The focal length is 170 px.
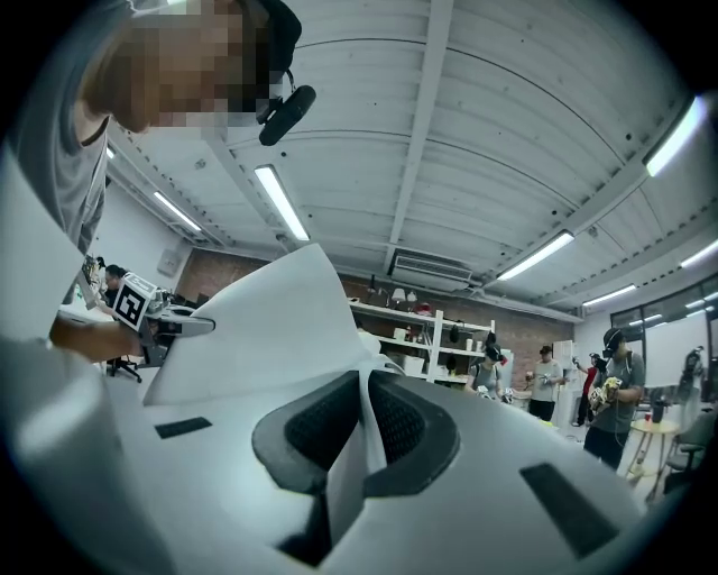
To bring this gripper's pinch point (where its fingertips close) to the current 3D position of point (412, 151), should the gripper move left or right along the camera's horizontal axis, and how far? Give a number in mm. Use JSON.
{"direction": "right", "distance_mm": 401}

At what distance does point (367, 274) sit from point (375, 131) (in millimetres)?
2415

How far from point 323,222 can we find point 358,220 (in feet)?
1.916

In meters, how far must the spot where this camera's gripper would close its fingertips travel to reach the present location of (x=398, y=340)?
2.449

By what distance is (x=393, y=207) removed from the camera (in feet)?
6.255

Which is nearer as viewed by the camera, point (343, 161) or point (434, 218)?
point (343, 161)

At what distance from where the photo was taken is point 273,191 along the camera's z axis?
148.9 cm

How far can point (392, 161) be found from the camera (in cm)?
134.3

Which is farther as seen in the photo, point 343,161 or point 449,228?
point 449,228

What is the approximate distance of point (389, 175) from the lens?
1503 millimetres

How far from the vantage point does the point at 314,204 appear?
2.139m

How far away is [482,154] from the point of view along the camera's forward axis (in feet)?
3.312

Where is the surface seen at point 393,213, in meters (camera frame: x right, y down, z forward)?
(0.422, -0.917, 2.014)

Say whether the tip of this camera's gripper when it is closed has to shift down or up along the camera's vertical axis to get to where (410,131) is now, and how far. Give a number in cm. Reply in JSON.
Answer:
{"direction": "up", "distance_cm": 128.5}

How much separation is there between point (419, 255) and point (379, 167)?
1.505 metres

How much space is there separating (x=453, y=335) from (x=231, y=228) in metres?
4.783

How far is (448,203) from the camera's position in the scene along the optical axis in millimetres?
1636

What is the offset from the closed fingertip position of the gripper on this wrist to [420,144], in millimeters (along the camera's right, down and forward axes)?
(441, -1076, 860)

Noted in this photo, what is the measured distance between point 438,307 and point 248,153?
377.3 cm

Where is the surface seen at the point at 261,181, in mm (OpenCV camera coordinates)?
(-954, -1029, 1363)

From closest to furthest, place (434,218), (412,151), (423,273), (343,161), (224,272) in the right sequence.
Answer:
(412,151) < (343,161) < (434,218) < (423,273) < (224,272)

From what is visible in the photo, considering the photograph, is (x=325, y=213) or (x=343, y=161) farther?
(x=325, y=213)

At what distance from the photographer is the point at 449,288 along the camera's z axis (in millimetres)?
2943

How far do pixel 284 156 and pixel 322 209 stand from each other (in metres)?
0.857

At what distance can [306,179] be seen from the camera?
5.684 feet

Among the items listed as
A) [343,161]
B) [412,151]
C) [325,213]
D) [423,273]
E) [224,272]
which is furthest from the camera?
[224,272]

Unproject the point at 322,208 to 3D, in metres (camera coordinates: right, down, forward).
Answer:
(-0.510, -1.078, 2.177)
